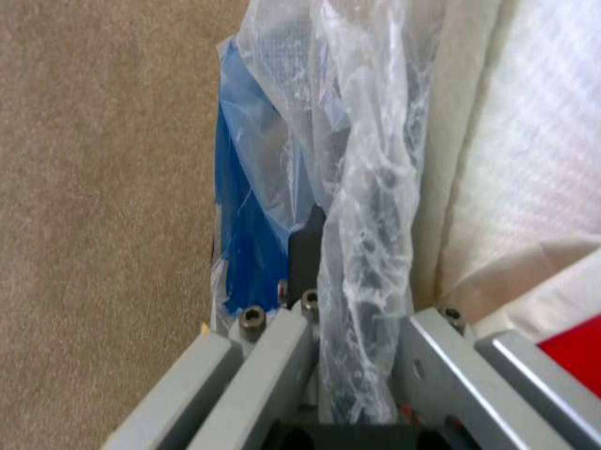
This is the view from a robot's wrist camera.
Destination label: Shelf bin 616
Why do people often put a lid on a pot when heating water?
A lid keeps heat in, so the water boils faster.
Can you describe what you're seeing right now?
Metal gripper fingers are around crumpled clear plastic, with something blue beside it, a plain floor surface on the left and white textured material on the right.
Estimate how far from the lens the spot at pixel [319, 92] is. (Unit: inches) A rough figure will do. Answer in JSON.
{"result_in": 5}
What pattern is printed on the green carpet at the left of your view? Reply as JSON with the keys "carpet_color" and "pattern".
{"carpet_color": "brown, not green", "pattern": "none visible"}
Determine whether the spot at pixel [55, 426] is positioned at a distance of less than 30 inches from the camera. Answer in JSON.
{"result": true}
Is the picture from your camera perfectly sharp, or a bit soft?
A bit soft
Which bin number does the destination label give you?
Bin 616
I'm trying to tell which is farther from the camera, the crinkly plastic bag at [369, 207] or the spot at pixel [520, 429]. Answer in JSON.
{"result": "crinkly plastic bag at [369, 207]"}
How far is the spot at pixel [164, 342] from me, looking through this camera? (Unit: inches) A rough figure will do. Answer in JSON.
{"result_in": 15}
